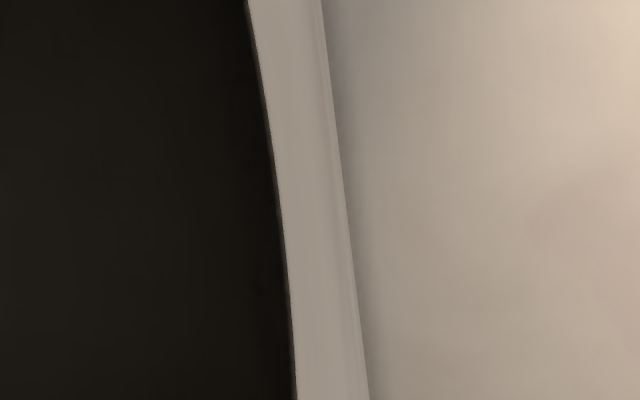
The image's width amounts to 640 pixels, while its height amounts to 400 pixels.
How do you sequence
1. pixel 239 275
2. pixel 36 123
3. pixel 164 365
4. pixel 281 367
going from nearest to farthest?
pixel 36 123
pixel 164 365
pixel 239 275
pixel 281 367

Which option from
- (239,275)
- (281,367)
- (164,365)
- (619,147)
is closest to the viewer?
(164,365)

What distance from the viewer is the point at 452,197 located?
71.0cm

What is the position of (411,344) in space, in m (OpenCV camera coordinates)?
(0.157, 0.248, 0.723)

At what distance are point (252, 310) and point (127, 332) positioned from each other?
0.225m

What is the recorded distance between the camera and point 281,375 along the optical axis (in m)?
0.503

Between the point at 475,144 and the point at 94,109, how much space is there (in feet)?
2.084

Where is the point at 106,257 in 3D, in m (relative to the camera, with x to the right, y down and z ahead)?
(-0.090, 0.024, 0.177)

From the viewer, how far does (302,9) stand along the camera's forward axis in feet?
0.205

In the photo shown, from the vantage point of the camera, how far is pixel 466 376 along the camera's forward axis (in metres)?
0.720

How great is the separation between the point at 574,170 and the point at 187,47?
649 mm

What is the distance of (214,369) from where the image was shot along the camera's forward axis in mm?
286

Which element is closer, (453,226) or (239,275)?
(239,275)

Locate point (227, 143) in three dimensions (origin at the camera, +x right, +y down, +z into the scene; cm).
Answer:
(-8.5, -5.2, 38.9)

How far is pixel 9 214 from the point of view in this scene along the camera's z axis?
129 mm

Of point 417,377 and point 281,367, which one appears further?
point 417,377

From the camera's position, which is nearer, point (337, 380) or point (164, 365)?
point (337, 380)

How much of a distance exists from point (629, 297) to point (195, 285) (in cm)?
74.0

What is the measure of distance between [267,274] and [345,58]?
1.333 feet

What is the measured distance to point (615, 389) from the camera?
70.5 centimetres

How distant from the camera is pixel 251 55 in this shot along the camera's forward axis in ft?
1.842

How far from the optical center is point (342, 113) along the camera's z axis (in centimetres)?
71.5

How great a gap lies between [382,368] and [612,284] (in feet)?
1.338
